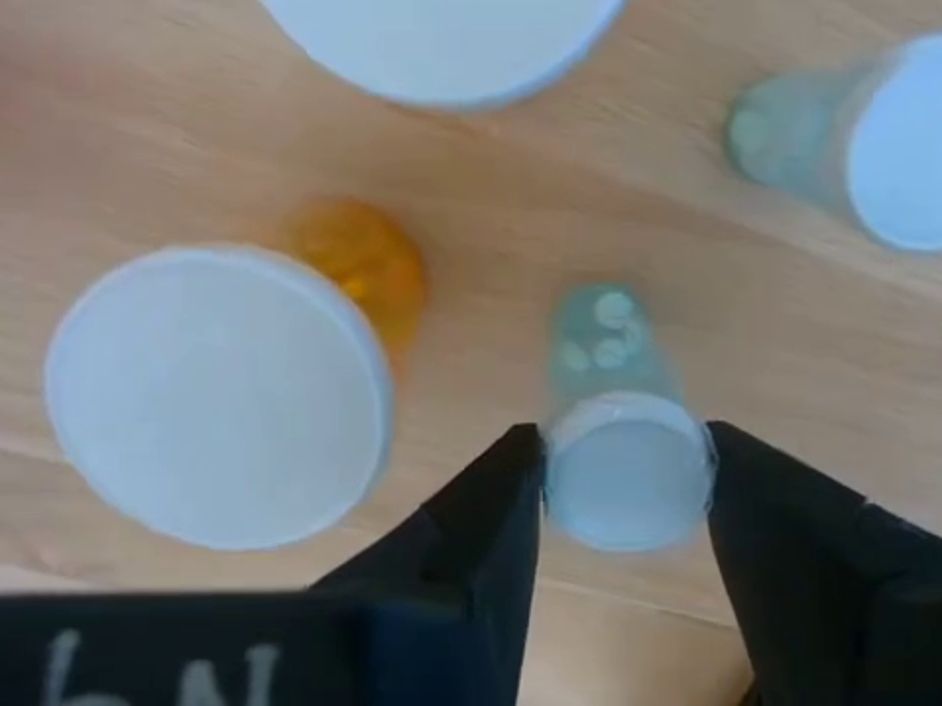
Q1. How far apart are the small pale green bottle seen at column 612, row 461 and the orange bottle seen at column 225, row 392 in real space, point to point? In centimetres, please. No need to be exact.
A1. Going straight from the small pale green bottle seen at column 612, row 461 to the orange bottle seen at column 225, row 392 covers 6 centimetres.

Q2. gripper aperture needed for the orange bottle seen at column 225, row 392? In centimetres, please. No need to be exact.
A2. The real-world width of the orange bottle seen at column 225, row 392 is close to 4 centimetres.

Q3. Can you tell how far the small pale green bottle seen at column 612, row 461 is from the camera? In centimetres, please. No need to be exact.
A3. In this image, the depth of the small pale green bottle seen at column 612, row 461 is roughly 10 centimetres.

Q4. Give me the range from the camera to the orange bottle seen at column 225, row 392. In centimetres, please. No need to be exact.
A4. The orange bottle seen at column 225, row 392 has a depth from the camera of 8 centimetres.

